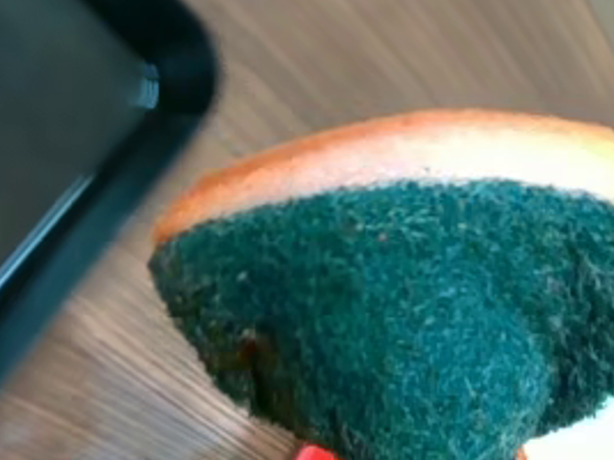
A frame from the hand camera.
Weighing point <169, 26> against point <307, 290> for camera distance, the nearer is point <307, 290>.
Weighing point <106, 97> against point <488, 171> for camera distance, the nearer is point <488, 171>.
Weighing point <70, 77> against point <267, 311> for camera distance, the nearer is point <267, 311>.
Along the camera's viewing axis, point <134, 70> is 30.3 cm out.
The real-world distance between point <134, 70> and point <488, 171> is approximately 25.1 cm.
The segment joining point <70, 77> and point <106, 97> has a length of 1.5 cm.
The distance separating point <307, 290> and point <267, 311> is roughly 0.5 cm.
